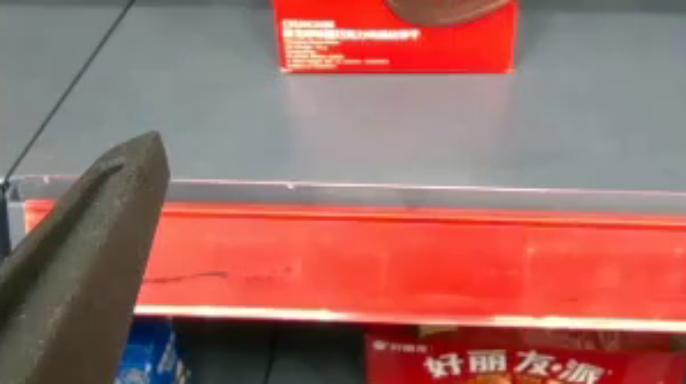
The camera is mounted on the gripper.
Camera-to-point at (291, 166) range? Use millimeters. Number only.
267
Who is nearer to the camera, the point at (438, 346) or the point at (245, 28)?
point at (245, 28)
Now find how far the point at (537, 369) is from the point at (438, 346). Use millimeters. Number only.
84
Estimate the depth separation of the point at (537, 369) relative to the point at (339, 189). Use millimeters. Number only.
337
Say whether the point at (392, 371) sits closer to the lens than the point at (37, 37) does. (Y/N)
N
Between the point at (245, 28) and the point at (37, 37), how far is it? Use millimeters. Number only.
94
